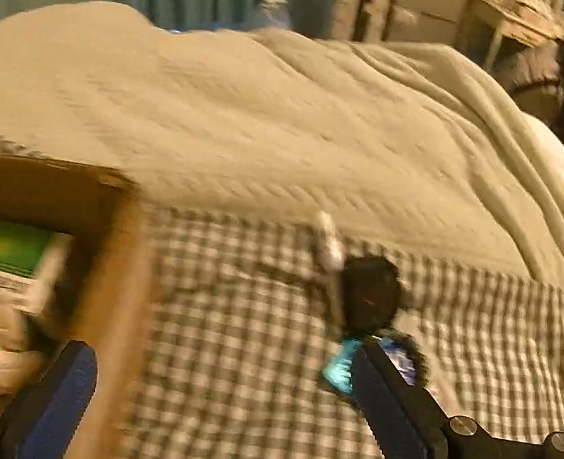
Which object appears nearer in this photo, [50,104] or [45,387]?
[45,387]

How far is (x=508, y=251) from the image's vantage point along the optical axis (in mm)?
431

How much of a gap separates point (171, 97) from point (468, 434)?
55.0 cm

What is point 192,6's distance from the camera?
2.06 meters

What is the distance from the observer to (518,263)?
1.394 ft

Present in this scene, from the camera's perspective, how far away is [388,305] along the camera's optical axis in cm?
33.9

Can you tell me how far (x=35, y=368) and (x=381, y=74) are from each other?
0.71m

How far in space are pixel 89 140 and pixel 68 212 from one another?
21.9cm

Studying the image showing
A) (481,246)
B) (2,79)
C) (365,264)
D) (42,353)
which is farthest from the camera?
(2,79)

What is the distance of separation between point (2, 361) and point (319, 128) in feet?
1.57

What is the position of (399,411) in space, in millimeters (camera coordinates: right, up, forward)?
(28, -41, 80)

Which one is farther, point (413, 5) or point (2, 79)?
point (413, 5)

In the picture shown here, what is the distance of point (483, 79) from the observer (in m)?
0.63

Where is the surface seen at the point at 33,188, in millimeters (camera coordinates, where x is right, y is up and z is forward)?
(-184, 33, 248)

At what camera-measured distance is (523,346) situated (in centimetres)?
37.9

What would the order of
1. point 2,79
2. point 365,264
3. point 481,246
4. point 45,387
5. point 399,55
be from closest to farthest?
point 45,387, point 365,264, point 481,246, point 2,79, point 399,55

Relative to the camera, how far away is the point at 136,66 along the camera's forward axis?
0.55 m

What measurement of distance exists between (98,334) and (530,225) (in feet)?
1.77

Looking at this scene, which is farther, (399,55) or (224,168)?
(399,55)

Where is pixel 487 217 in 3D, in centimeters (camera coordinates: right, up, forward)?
(27.8, 1.7, 47.2)

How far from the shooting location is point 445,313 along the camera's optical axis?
15.57 inches

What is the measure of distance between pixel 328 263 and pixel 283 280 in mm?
47

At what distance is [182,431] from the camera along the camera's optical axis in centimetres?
27.4
